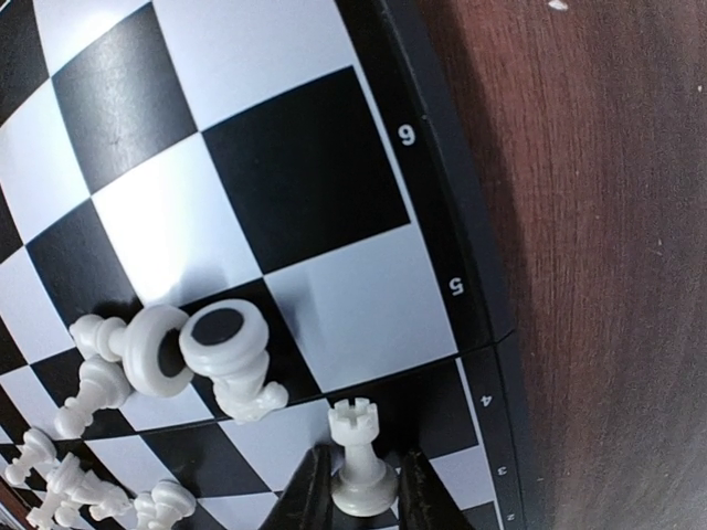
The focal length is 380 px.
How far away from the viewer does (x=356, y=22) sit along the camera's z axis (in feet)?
0.19

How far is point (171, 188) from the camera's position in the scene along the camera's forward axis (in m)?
0.07

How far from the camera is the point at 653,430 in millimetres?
114

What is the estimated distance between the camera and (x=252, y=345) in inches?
2.56

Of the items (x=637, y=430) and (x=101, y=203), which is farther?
(x=637, y=430)

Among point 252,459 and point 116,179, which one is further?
point 252,459

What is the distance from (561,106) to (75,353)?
14.5 centimetres

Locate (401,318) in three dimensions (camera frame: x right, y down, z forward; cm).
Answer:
(0.9, 1.2, 7.7)

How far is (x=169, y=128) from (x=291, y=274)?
3.9 cm

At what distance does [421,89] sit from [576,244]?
59 mm

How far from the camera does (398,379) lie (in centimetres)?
8.3

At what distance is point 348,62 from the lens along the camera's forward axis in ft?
0.20

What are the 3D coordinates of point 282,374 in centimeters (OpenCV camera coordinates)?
(-1.8, 2.6, 8.3)

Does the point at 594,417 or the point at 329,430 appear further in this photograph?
the point at 594,417

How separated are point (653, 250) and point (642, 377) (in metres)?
0.05

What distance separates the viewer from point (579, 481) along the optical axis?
0.401 ft

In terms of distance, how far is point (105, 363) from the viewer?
0.08 m

